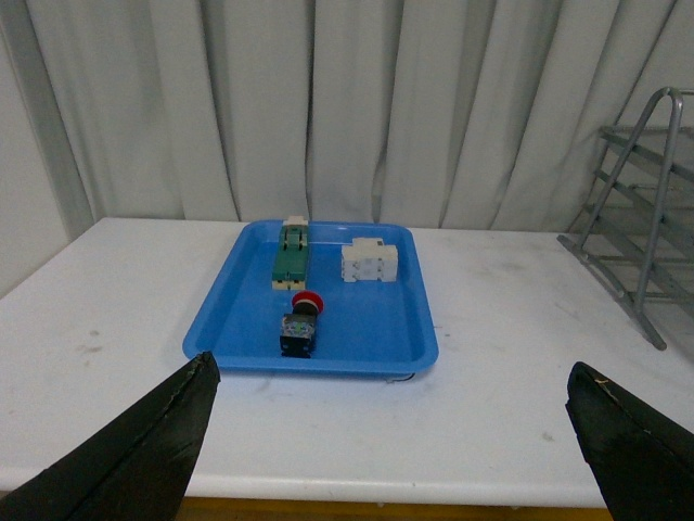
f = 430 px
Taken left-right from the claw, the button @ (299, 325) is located 2.3 inches to the left.
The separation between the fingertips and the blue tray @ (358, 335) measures 16.0 inches.
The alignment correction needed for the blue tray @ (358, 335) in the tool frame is 0.2 inches to the right and 9.9 inches down.
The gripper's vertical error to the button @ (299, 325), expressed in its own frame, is 8.6 inches down.
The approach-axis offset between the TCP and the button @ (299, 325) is 11.7 inches.
